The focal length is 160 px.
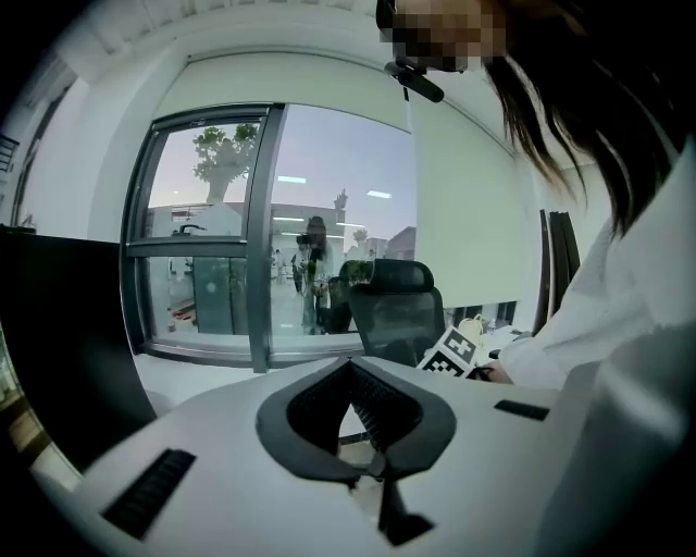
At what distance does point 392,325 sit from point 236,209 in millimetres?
969

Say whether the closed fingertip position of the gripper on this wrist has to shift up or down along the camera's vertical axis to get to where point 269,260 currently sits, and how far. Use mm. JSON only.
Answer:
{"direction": "up", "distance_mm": 141}

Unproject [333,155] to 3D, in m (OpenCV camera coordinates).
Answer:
(-0.086, -0.690, 0.798)

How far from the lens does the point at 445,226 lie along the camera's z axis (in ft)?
3.184

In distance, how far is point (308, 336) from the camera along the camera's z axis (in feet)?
3.101

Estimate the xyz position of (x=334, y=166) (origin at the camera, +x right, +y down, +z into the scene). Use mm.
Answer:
(-79, -614, 811)

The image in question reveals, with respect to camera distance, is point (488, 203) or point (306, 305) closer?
point (306, 305)

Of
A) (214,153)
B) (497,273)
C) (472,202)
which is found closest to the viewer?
(214,153)

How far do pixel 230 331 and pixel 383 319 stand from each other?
2.914 ft

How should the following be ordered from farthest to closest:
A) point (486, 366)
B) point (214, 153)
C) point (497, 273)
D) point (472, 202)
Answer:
1. point (497, 273)
2. point (472, 202)
3. point (214, 153)
4. point (486, 366)

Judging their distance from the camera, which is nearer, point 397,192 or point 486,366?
point 486,366

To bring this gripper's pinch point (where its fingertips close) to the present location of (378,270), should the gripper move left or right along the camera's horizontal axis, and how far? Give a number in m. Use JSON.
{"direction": "right", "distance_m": 0.129}

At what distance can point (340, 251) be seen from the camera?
2.929 feet

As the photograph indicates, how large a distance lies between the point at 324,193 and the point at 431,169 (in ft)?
2.421

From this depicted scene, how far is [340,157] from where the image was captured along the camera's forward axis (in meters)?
0.810

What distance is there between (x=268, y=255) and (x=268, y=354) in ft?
1.839

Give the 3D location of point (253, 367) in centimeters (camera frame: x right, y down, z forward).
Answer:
(-52.0, 49.6, 76.1)

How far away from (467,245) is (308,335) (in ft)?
4.144

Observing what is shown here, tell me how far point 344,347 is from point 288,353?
350 millimetres

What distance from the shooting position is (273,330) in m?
0.878

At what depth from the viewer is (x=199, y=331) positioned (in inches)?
31.05

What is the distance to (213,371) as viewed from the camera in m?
0.684

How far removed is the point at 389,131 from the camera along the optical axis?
0.841 m

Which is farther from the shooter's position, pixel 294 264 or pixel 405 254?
pixel 405 254

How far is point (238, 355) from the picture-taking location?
807 mm

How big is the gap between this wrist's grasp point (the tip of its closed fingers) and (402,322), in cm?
68.5

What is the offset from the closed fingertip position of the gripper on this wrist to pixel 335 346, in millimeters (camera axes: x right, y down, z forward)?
(-92, 391, 887)
